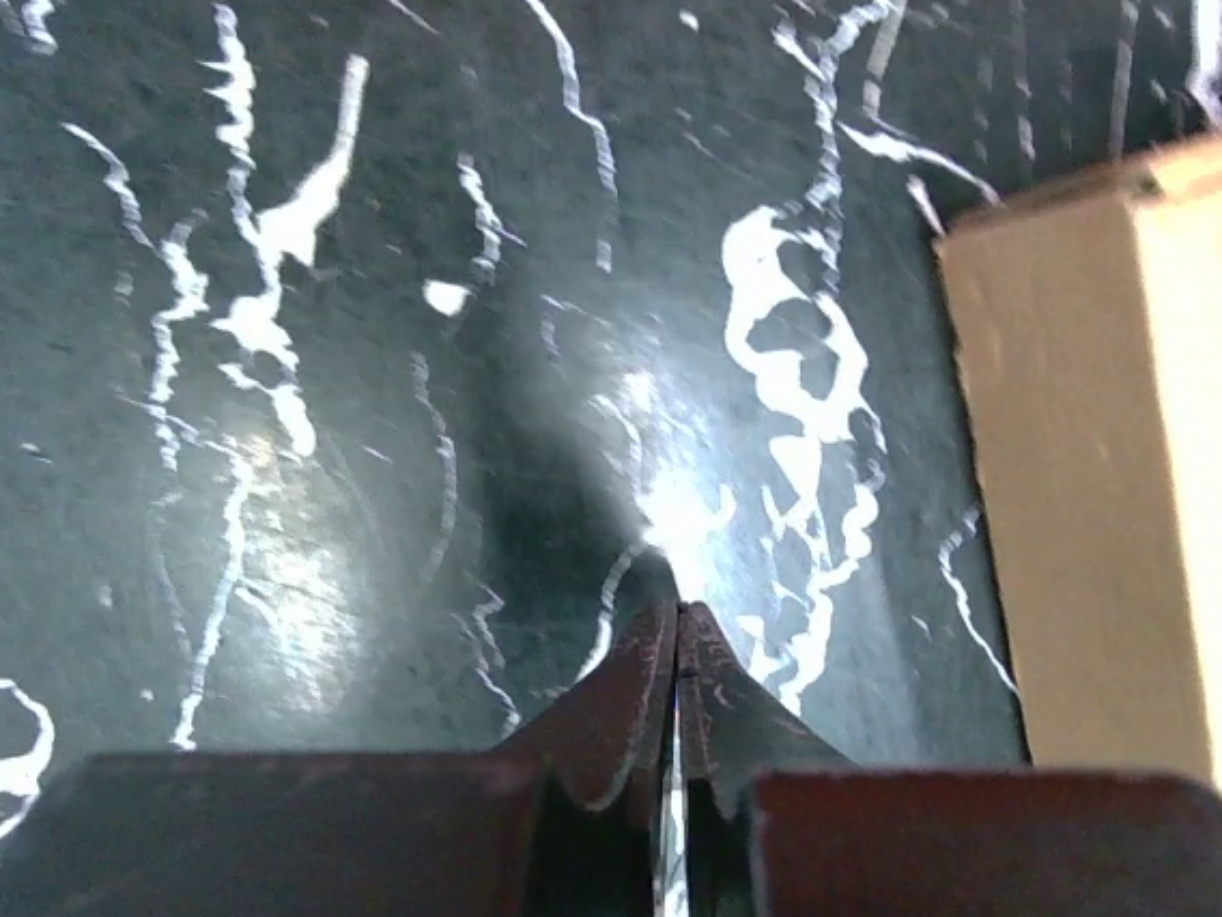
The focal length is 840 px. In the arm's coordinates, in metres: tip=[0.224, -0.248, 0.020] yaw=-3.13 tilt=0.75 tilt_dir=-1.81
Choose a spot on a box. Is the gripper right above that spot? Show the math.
Box: pixel (1162, 308)
Where the gripper would land: (660, 600)
Error right in the image ≈ 0.059 m
Error up in the image ≈ 0.053 m
Image right, in the arm's axes = (cos(yaw), sin(yaw)) = (cos(-3.13), sin(-3.13)) = (-1.000, -0.012)
Image up, in the arm's axes = (-sin(yaw), cos(yaw)) = (0.012, -1.000)
Move = error right × image right + error up × image up = 0.059 × (-1.000, -0.012) + 0.053 × (0.012, -1.000) = (-0.058, -0.054) m
Goal = tip + move = (0.224, -0.248) + (-0.058, -0.054) = (0.166, -0.302) m
Length of the move = √((-0.058)² + (-0.054)²) = 0.079 m
Lined up (within 0.02 m)? 0.079 ≥ 0.02, so no
